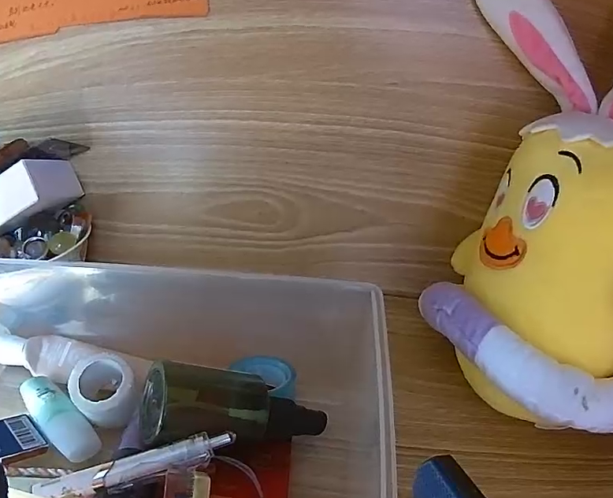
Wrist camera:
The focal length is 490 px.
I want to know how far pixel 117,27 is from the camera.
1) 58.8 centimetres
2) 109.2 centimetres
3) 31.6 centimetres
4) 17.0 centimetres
3) 31.6 centimetres
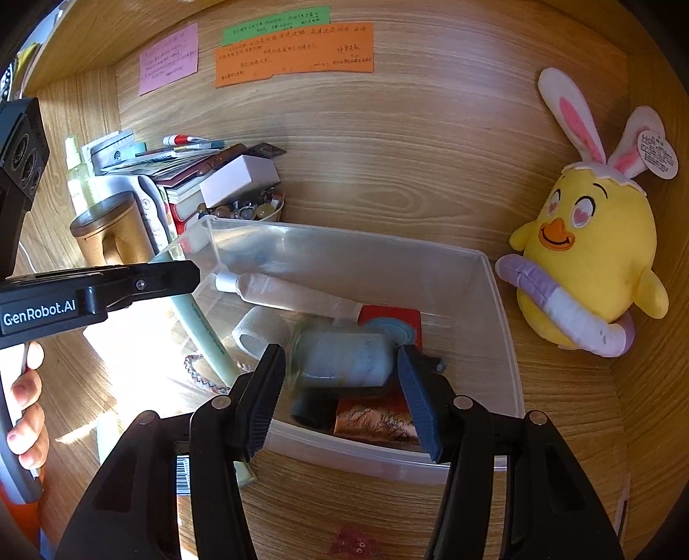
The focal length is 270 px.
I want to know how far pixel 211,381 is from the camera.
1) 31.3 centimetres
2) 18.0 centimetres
2) 18.0 centimetres
